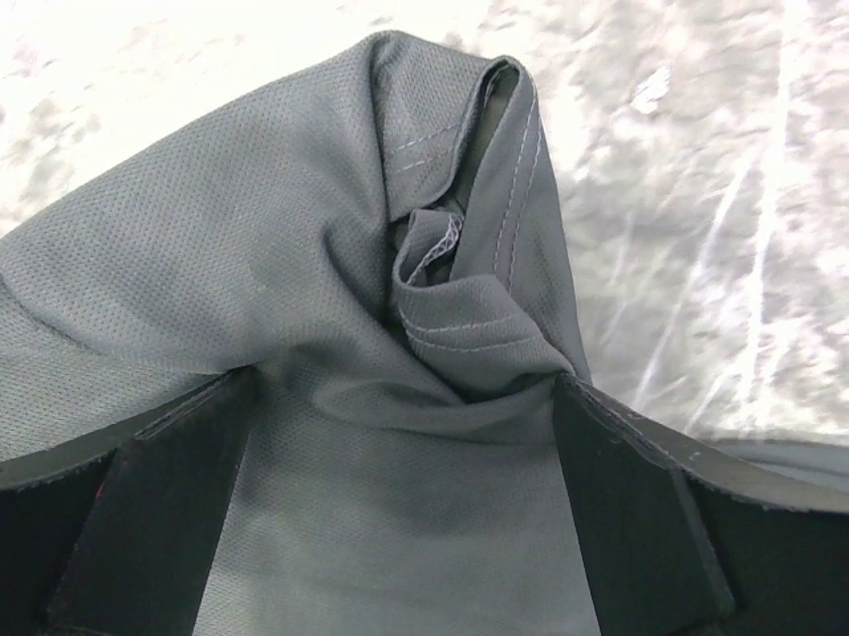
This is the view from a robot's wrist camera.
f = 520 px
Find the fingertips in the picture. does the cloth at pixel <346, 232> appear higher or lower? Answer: higher
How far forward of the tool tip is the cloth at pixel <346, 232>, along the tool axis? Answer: 22 millimeters
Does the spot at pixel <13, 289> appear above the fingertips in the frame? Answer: yes
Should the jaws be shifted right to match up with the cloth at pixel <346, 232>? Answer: no
